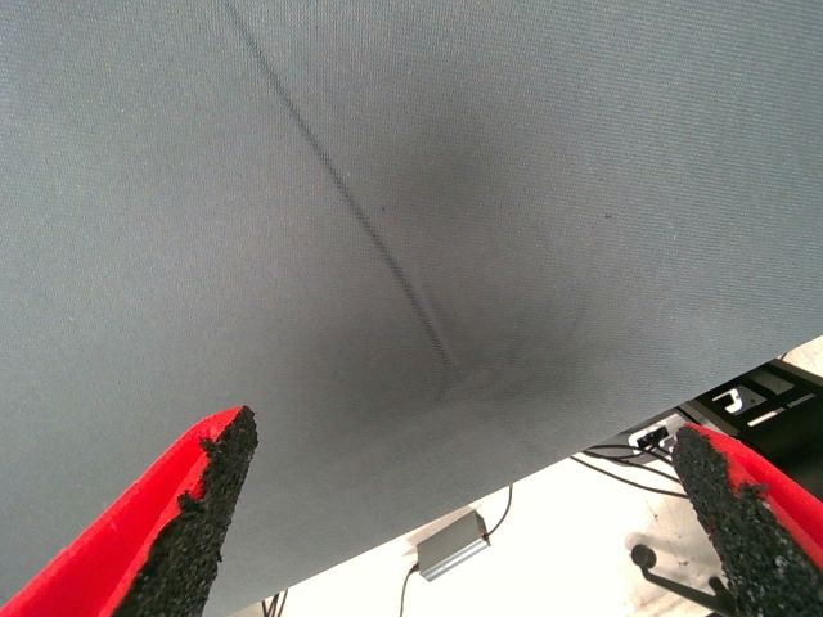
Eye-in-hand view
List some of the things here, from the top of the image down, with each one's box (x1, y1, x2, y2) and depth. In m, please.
1. black metal frame: [683, 360, 823, 441]; 0.501 m
2. silver metal box: [417, 510, 489, 581]; 1.348 m

